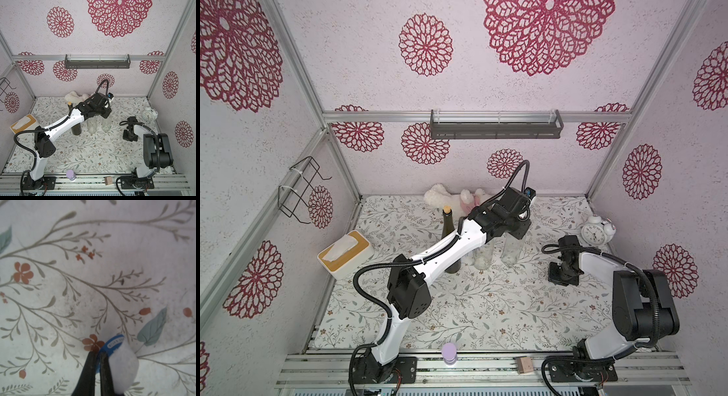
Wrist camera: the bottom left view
left or right the blue-and-white label @ (118, 357):
right
